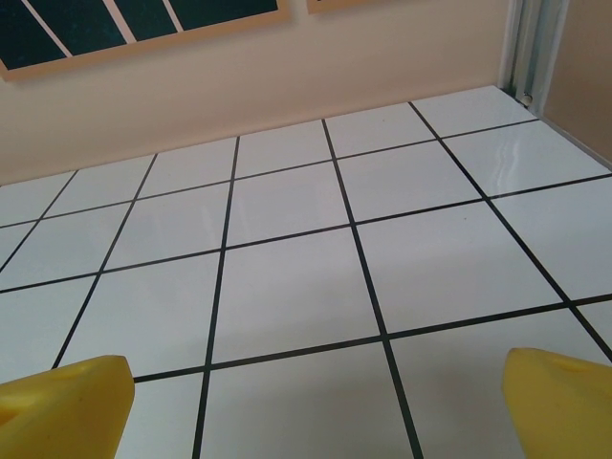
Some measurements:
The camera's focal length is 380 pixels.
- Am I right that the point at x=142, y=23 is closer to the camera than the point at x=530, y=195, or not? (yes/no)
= No.
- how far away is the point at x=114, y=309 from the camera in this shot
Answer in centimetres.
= 25.9
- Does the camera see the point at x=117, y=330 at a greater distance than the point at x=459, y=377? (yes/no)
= Yes.
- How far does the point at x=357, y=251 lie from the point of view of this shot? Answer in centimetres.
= 26.1
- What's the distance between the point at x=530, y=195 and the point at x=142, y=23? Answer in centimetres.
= 41.0
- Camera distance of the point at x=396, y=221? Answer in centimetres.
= 27.7
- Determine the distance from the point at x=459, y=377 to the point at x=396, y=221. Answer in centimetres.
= 12.4
